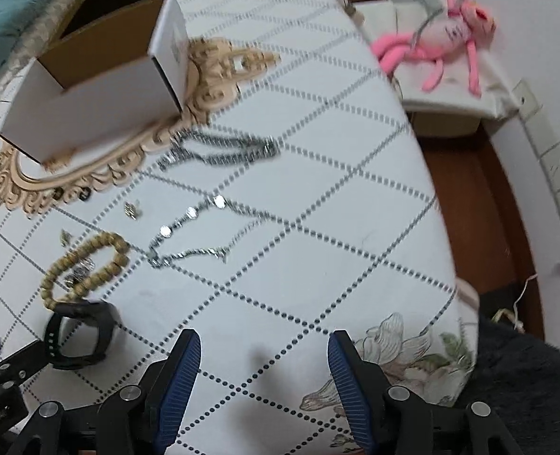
What's the depth to the surface at x=455, y=258?
(A) 38.2 cm (B) 23.7 cm (C) 99.2 cm (D) 61.6 cm
D
what depth is the pink plush toy seen at x=446, y=42 at
(A) 91.8 cm (B) 51.9 cm (C) 29.3 cm (D) 162.5 cm
B
is the surface at x=449, y=275 nearer to camera compared to the surface at x=512, y=288
(A) Yes (B) No
A
What's the depth of the watch seen at x=79, y=336 in this frame?
(A) 9.8 cm (B) 17.6 cm
B
How far away does the surface at x=45, y=275 sit from the point where this was shot?
(A) 19.2 cm (B) 3.3 cm (C) 10.6 cm (D) 5.9 cm
A
In this image, is the surface at x=327, y=284 over 8.7 cm away from the camera?
(A) No (B) Yes
B
If I'm looking through this camera, how far away is the surface at x=319, y=299?
(A) 61.6 cm (B) 17.9 cm (C) 9.7 cm (D) 33.3 cm
B
Along the viewing direction, how far away is the surface at x=399, y=357?
(A) 36.2 cm (B) 7.5 cm (C) 16.5 cm
C
